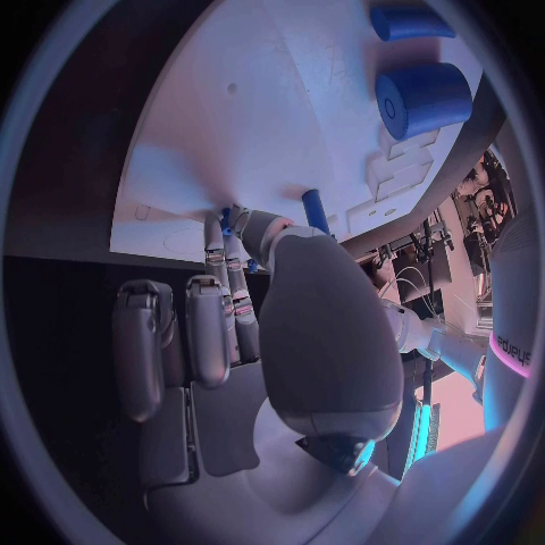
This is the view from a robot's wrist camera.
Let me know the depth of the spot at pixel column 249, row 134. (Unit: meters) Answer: 0.075 meters
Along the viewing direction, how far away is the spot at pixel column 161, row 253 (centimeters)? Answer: 17.0 centimeters
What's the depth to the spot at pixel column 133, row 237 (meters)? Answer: 0.122 meters
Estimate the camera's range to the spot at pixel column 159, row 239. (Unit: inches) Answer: 5.6 inches
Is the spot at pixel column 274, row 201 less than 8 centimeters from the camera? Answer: no
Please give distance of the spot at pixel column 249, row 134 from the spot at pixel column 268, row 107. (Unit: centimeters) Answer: 1.8 centimeters
